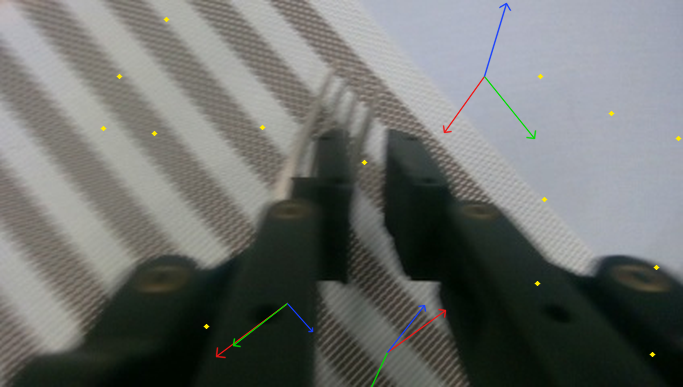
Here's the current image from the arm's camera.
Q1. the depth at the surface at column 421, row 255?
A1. 83mm

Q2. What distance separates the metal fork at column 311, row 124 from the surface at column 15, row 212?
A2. 95mm

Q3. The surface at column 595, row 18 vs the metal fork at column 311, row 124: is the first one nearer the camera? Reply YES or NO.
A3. NO

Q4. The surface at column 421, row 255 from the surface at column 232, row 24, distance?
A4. 105mm

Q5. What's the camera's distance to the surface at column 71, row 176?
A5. 110mm

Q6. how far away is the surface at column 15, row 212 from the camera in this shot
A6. 106mm

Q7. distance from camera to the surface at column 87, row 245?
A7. 107mm

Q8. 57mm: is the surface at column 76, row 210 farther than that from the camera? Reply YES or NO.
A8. YES

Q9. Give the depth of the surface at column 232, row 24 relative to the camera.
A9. 126mm

